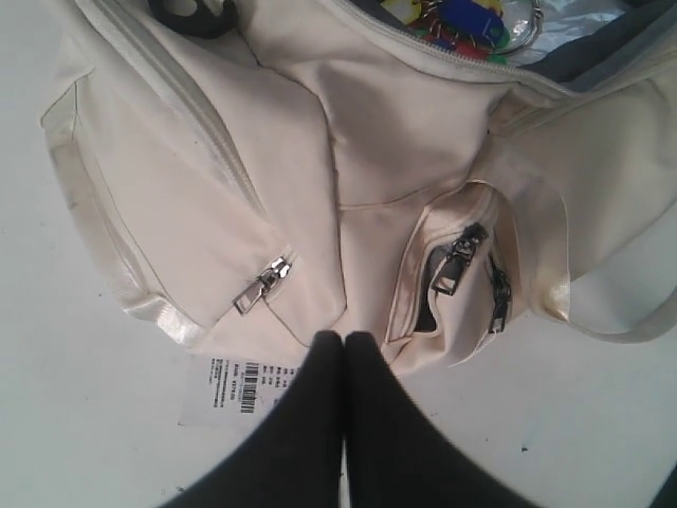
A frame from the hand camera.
### What distance separates the label near 238,386 from the camera?
34.1cm

### What distance separates the spot at pixel 350,88 from the camera?
20.3cm

### What distance separates the spot at pixel 123,57 from the camera?
23.2cm

